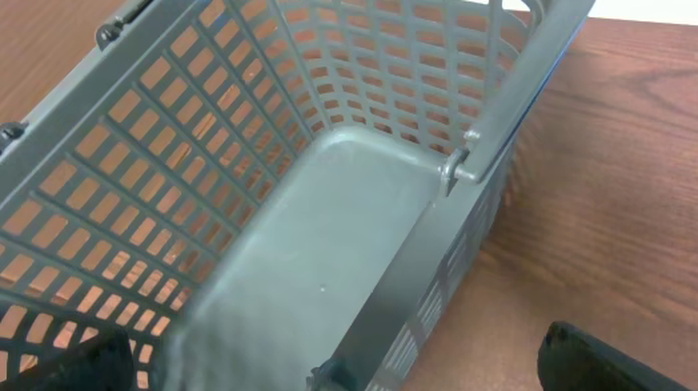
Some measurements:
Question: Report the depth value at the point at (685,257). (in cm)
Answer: It's 39.1 centimetres away.

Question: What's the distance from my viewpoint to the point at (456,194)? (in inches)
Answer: I'd say 6.7 inches.

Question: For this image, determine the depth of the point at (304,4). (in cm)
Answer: Around 38.2 centimetres.

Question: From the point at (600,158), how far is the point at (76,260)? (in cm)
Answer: About 50.5 centimetres apart.

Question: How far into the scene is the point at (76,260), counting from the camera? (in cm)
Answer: It's roughly 34.1 centimetres from the lens.

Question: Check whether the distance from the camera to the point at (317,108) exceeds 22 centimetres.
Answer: Yes

